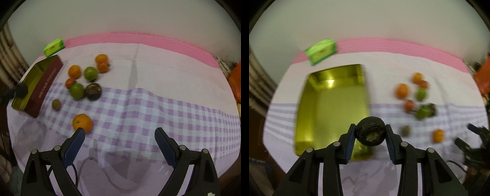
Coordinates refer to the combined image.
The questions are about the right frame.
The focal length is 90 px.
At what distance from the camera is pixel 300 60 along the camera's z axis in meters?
0.363

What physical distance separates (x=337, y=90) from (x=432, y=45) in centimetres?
59.5

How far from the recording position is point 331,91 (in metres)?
0.254

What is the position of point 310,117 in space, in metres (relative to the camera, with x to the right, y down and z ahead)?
(-0.163, 0.043, 0.215)

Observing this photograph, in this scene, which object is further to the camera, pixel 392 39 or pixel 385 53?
pixel 392 39

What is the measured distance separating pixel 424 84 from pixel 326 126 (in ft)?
0.963

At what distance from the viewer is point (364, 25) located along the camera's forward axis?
34.8 cm

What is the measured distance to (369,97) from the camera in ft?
0.804

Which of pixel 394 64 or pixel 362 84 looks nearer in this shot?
pixel 362 84

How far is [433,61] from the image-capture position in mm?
343

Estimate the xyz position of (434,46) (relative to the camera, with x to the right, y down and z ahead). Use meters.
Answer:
(0.407, -0.348, 0.399)

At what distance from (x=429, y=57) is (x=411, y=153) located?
482 mm

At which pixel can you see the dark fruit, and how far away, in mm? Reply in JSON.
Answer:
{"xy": [369, 131], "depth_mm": 103}

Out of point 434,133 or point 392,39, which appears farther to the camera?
point 392,39

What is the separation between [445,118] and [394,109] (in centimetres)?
17.4

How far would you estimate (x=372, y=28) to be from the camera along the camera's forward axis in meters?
0.363

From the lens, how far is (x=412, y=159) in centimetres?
5.6

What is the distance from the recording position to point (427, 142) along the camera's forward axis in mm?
183
